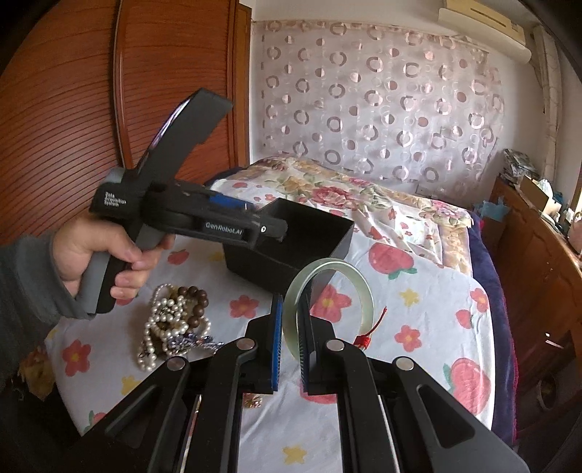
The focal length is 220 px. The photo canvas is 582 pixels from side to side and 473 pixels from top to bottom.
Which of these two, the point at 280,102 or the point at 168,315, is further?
the point at 280,102

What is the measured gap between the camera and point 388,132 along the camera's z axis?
1625 mm

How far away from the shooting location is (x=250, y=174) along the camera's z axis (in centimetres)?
122.7

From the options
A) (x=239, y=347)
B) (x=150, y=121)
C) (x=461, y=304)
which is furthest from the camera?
(x=150, y=121)

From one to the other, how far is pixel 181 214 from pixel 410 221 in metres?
1.060

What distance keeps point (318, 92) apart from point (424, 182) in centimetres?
126.2

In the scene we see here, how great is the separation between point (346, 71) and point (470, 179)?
142.9cm

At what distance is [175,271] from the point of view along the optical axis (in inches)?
11.35

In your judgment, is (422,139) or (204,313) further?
(422,139)

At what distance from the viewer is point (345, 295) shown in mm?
268

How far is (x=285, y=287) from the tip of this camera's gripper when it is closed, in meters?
0.112

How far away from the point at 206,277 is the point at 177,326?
9.6 centimetres

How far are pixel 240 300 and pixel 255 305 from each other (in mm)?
19

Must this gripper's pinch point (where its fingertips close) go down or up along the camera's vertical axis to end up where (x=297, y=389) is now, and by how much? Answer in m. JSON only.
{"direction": "down", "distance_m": 0.096}

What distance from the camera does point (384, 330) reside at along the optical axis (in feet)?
0.741

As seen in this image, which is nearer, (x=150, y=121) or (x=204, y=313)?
(x=204, y=313)

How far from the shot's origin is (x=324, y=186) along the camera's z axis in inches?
47.27

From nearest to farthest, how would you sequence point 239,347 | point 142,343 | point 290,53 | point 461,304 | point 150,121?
point 239,347 < point 142,343 < point 461,304 < point 150,121 < point 290,53

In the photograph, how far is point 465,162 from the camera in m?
1.388

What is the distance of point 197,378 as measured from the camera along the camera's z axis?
0.066 metres

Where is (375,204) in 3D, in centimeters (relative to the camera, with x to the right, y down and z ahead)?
(43.1, -20.6, 106.5)

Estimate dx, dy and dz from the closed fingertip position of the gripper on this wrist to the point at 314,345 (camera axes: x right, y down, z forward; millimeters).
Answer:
(8, 3, -48)

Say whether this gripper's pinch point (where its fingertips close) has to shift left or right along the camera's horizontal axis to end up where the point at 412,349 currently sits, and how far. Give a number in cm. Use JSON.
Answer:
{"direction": "right", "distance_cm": 13.5}

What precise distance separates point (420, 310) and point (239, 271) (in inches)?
9.39

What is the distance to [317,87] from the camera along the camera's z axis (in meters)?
1.643

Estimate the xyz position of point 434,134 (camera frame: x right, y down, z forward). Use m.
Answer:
(1.218, -0.936, 1.423)

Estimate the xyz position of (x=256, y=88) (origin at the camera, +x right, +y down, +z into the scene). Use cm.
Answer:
(-33.5, -159.0, 186.0)
